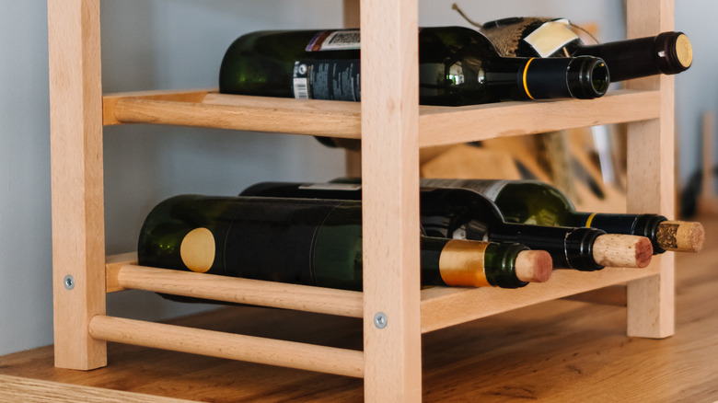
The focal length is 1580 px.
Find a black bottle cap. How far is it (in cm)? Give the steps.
Position in the image: (587, 77)
Endpoints: (584, 56), (591, 98)
Span in pixels = sqrt((591 - 584)^2 + (98 - 56)^2) = 43 px
True span ≈ 2.9 cm
Distance = focal length * true span / span in pixels = 1580 * 2.9 / 43 = 106.6 cm
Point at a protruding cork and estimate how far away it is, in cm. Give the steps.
Position in the image: (622, 250)
Endpoints: (594, 248), (653, 252)
Span in pixels = sqrt((653 - 594)^2 + (252 - 248)^2) = 59 px
True span ≈ 3.9 cm
Distance = focal length * true span / span in pixels = 1580 * 3.9 / 59 = 104.4 cm
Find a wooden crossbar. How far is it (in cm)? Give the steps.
Position in the image: (227, 346)
Endpoints: (89, 326), (362, 364)
Span in pixels = sqrt((362 - 89)^2 + (364 - 326)^2) = 276 px
True span ≈ 18.8 cm
Distance = focal length * true span / span in pixels = 1580 * 18.8 / 276 = 107.6 cm
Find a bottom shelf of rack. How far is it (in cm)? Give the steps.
Position in the image: (350, 304)
Endpoints: (110, 285), (658, 271)
Span in pixels = sqrt((658 - 110)^2 + (285 - 271)^2) = 548 px
True span ≈ 37.7 cm
Distance = focal length * true span / span in pixels = 1580 * 37.7 / 548 = 108.7 cm
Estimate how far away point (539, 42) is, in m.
1.164
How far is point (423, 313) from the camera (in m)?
1.019
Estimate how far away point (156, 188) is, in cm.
133.4
